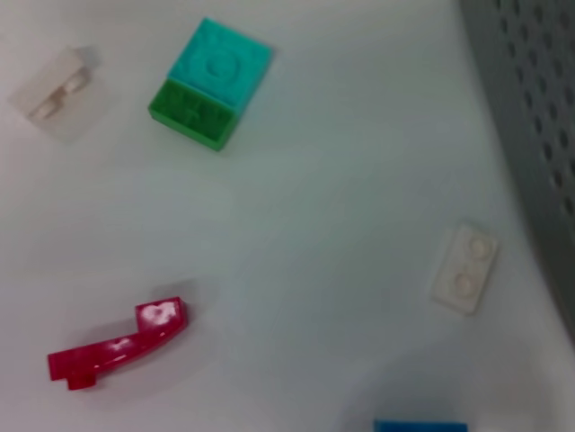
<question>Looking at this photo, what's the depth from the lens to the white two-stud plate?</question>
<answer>Depth: 213 millimeters.</answer>
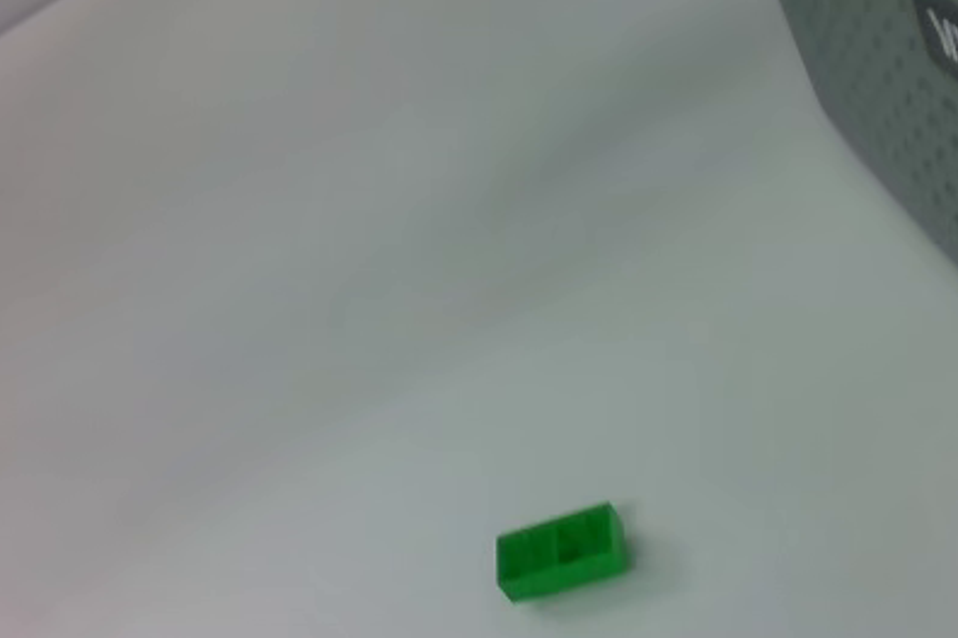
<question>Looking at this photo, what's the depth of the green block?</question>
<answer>Depth: 369 millimeters.</answer>
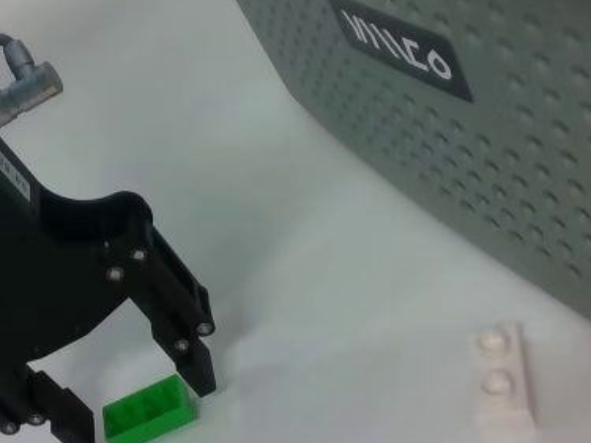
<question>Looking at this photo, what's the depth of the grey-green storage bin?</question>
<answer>Depth: 227 millimeters.</answer>
